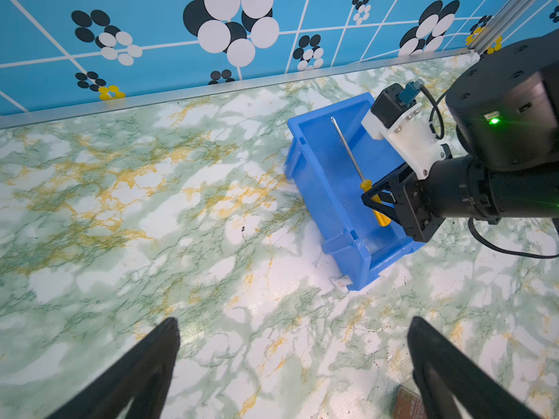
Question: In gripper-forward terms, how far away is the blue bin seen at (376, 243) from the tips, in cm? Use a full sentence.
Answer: The forward offset of the blue bin seen at (376, 243) from the gripper's fingertips along the tool axis is 27.5 cm.

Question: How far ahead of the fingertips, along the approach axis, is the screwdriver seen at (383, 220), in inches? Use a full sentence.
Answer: Along the gripper's pointing direction, the screwdriver seen at (383, 220) lies ahead of the fingertips by 8.0 in.

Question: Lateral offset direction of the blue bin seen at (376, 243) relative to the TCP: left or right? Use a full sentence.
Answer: In this image, the blue bin seen at (376, 243) sits on the gripper's right.

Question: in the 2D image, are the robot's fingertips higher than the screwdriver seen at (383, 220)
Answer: No.

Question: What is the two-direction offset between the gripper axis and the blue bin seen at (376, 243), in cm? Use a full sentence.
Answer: Aligning the claw with the blue bin seen at (376, 243) in the tool frame takes 16.0 cm to the right and 16.6 cm down.

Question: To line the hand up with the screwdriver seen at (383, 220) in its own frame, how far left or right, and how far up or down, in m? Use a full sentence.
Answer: Aligning the claw with the screwdriver seen at (383, 220) in the gripper frame takes 0.129 m to the right and 0.077 m down.

